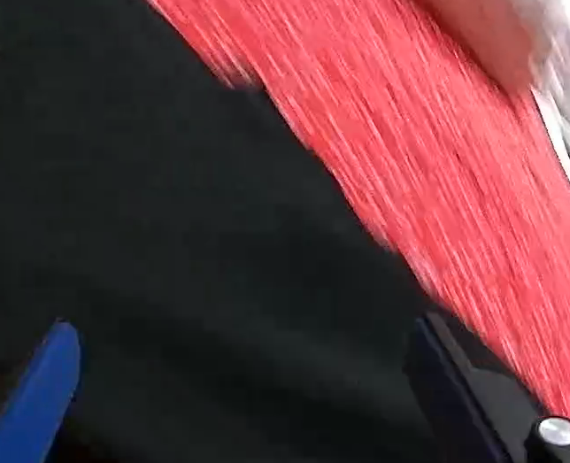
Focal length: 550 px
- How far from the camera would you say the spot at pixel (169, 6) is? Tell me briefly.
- 342 mm or so.
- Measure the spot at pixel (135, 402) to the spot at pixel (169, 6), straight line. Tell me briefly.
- About 278 mm.
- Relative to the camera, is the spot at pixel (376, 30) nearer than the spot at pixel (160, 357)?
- no
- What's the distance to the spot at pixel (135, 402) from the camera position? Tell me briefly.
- Depth: 158 mm.
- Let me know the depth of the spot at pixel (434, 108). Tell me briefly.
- It's roughly 678 mm from the lens.
